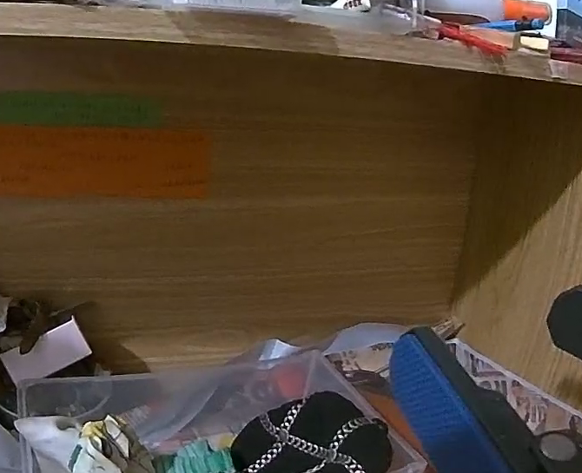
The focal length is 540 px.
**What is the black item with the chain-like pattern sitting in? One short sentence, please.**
It is sitting in a clear plastic bin.

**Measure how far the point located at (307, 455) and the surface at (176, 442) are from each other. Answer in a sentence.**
As the crow flies, the point located at (307, 455) to the surface at (176, 442) is 14.9 cm.

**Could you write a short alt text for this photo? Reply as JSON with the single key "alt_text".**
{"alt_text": "A cluttered wooden shelf with clear plastic bins of assorted small items and colored paper strips on the back panel"}

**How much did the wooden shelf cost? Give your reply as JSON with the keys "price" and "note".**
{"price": null, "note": "The photo doesn't show what the shelf cost, so I can't tell."}

